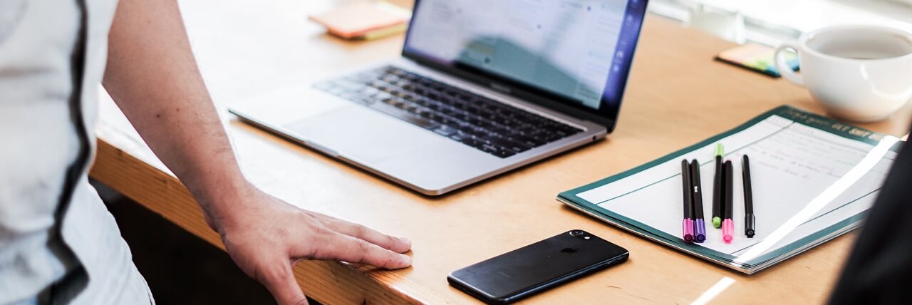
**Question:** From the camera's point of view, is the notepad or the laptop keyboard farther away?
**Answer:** laptop keyboard

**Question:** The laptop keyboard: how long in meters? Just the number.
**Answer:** 0.27

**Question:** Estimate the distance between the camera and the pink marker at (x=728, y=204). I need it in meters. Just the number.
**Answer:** 1.17

